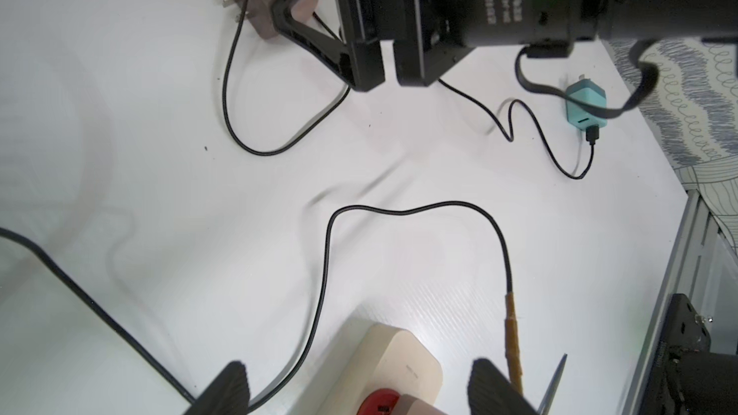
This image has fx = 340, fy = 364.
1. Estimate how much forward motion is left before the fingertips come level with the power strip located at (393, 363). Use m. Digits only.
0.063
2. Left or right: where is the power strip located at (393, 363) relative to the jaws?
right
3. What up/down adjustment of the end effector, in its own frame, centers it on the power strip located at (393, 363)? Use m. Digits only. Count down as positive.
0.078
